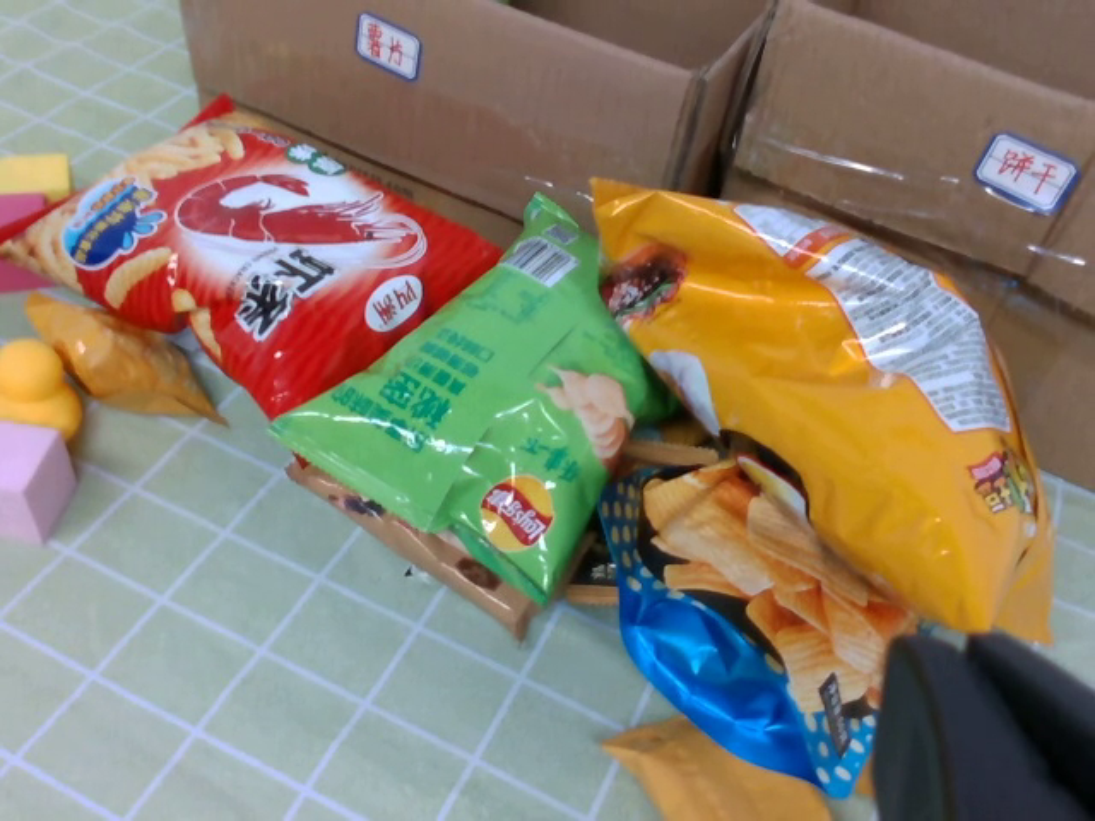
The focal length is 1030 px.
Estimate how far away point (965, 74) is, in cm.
42.6
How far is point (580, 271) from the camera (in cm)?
47.1
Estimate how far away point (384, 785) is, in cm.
37.8
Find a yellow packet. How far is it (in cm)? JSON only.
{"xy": [808, 342], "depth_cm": 38.4}
